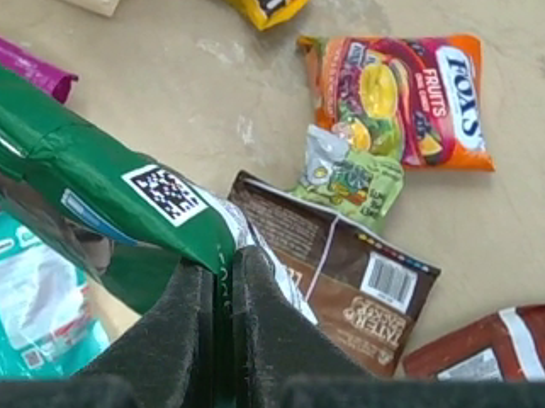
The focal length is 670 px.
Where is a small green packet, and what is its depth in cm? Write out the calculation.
Position in the image: (345, 179)
Edge pixels: (305, 161), (395, 199)
Size in the image = sqrt((395 - 305)**2 + (199 - 161)**2) = 98 px
Real size ~ 7.4 cm
Depth = focal length * real size / size in the image = 670 * 7.4 / 98 = 50.6 cm
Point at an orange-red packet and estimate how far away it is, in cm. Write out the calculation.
Position in the image: (398, 97)
Edge pixels: (316, 105), (477, 102)
Size in the image = sqrt((477 - 316)**2 + (105 - 102)**2) = 161 px
Real size ~ 13.0 cm
Depth = focal length * real size / size in the image = 670 * 13.0 / 161 = 54.1 cm
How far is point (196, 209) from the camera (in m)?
0.136
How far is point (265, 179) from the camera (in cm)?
52.9
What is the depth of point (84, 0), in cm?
53.5
